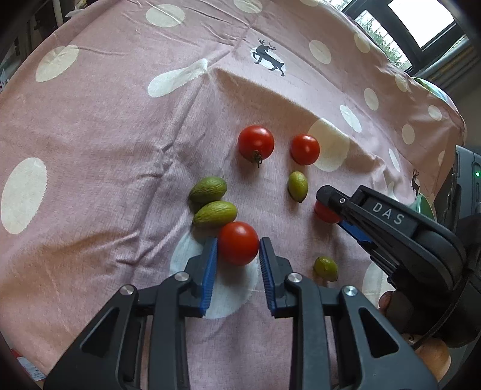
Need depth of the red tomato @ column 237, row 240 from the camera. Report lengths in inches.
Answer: 4.3 inches.
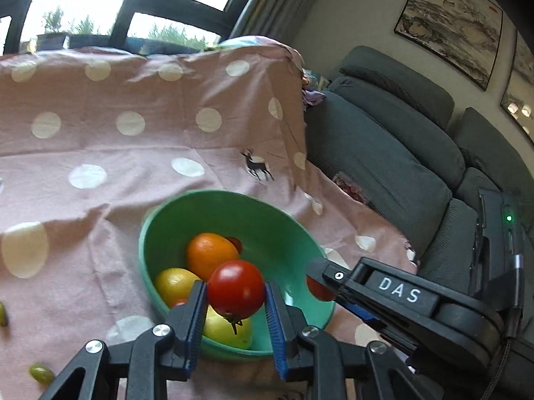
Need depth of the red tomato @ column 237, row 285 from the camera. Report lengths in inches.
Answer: 4.5 inches.
